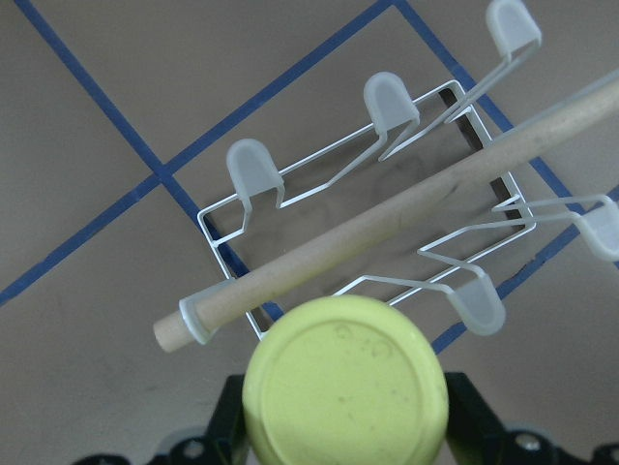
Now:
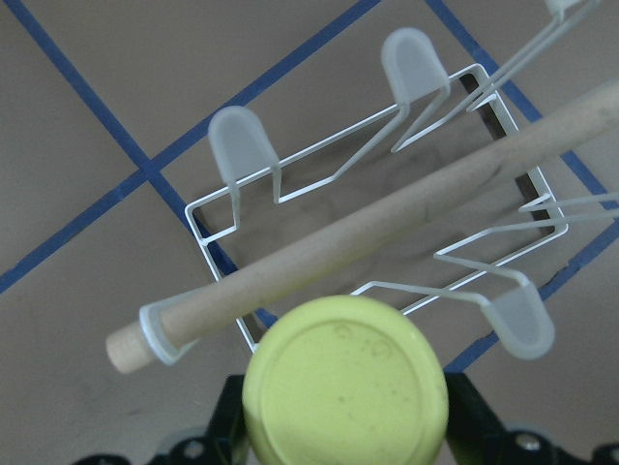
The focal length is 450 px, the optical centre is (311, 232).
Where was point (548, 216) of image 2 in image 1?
[520, 215]
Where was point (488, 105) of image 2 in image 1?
[465, 116]
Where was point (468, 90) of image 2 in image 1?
[446, 103]
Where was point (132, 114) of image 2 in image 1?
[146, 125]
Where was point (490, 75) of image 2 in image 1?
[465, 91]
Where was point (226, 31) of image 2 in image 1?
[231, 49]
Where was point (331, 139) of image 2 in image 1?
[325, 147]
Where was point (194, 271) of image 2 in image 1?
[207, 268]
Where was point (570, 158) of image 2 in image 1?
[537, 163]
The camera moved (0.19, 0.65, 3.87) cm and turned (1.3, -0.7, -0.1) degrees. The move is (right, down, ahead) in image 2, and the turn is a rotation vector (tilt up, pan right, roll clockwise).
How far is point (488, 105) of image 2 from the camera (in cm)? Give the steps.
Same point in image 1: (465, 116)
Lens distortion: small
Without the rotation = (465, 116) rotated by (-1.3, 0.7, 0.1) degrees = (470, 127)
Parallax in y = 127 - 105 = 22 px
Pixels from centre = 127 - 232 = -105 px
Depth = (focal length * move down - pixels from centre * move ahead) / parallax = (450 * 0.65 - (-105) * 3.87) / 22 = (292.5 - (-406.35)) / 22 = 698.85 / 22 = 31.8 cm
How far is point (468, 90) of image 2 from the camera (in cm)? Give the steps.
Same point in image 1: (446, 103)
Lens distortion: small
Without the rotation = (446, 103) rotated by (-1.3, 0.7, 0.1) degrees = (451, 114)
Parallax in y = 114 - 90 = 24 px
Pixels from centre = 114 - 232 = -118 px
Depth = (focal length * move down - pixels from centre * move ahead) / parallax = (450 * 0.65 - (-118) * 3.87) / 24 = (292.5 - (-456.66)) / 24 = 749.16 / 24 = 31.2 cm
